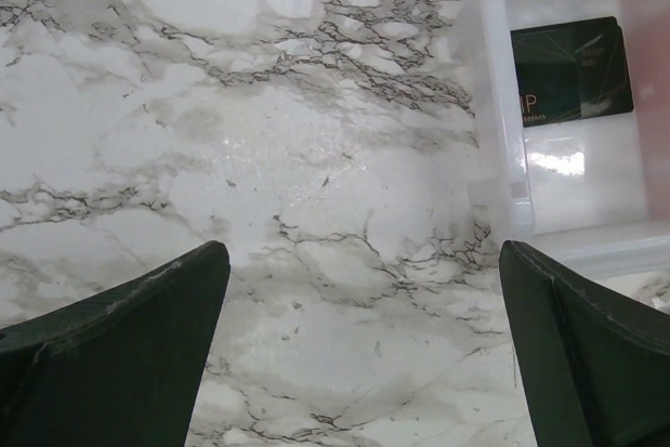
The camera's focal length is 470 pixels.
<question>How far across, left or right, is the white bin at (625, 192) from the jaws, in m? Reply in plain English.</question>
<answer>Seen from the wrist camera, the white bin at (625, 192) is offset from the fingertips by 0.152 meters right.</answer>
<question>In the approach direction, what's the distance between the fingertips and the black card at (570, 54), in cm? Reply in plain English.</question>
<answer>The approach depth from the fingertips to the black card at (570, 54) is about 16.3 centimeters.</answer>
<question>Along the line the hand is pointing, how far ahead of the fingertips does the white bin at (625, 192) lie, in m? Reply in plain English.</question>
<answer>Counting only the direction the gripper points, the white bin at (625, 192) is ahead of the jaw tips by 0.100 meters.</answer>
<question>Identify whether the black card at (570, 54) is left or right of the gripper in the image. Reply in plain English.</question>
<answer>Horizontally, the black card at (570, 54) is offset from the gripper to the right.</answer>
